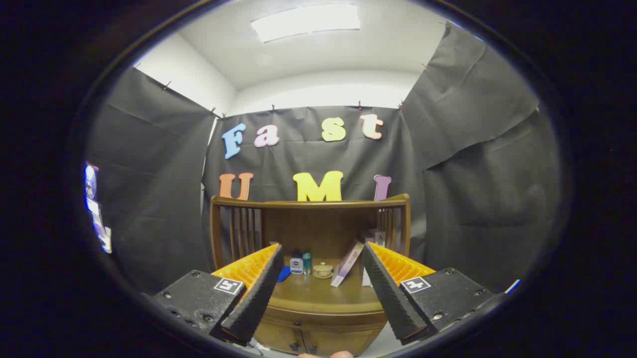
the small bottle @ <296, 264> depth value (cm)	64.9
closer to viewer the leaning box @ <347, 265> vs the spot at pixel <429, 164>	leaning box @ <347, 265>
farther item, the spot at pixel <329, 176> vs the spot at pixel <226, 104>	spot at pixel <226, 104>
